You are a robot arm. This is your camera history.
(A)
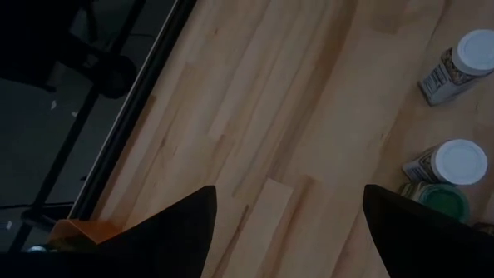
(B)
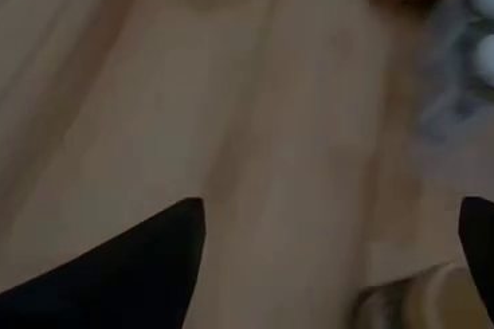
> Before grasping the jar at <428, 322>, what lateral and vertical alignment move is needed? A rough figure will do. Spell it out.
Right: six centimetres and down: eleven centimetres.
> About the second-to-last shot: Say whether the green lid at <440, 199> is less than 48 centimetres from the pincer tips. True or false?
True.
